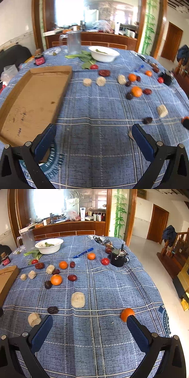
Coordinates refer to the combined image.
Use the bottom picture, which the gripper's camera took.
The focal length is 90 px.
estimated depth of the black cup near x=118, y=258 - 310 millimetres
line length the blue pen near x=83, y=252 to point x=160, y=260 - 2730 millimetres
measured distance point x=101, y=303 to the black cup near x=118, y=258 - 181 millimetres
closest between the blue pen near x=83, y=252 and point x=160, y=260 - The blue pen near x=83, y=252
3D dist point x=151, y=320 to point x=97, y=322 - 140 millimetres
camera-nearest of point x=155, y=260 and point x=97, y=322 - Point x=97, y=322
